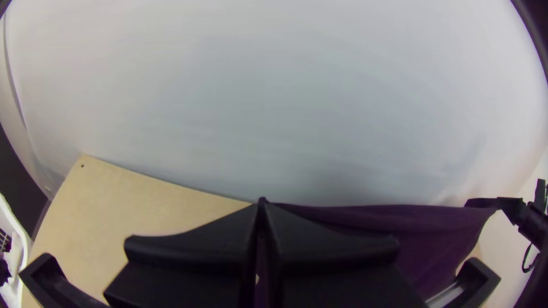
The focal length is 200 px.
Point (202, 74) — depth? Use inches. About 7.2in.
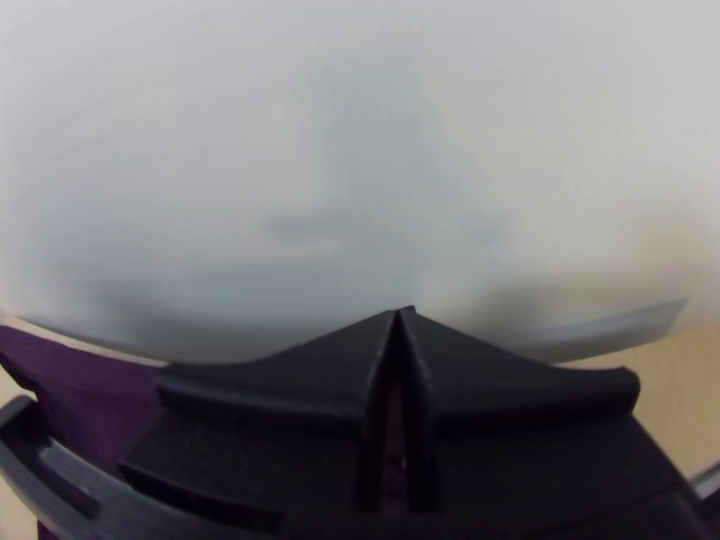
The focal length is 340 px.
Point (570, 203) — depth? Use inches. About 8.4in.
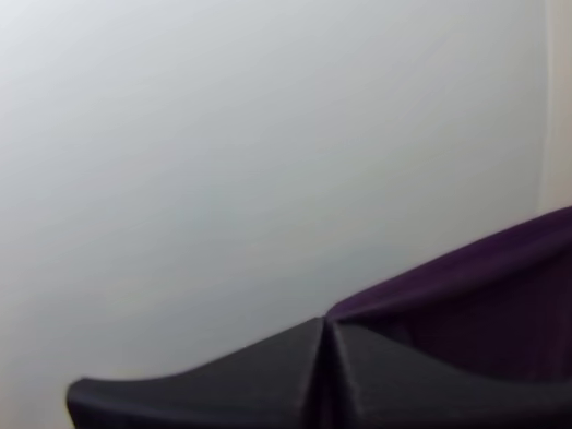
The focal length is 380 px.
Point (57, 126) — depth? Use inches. About 16.4in.
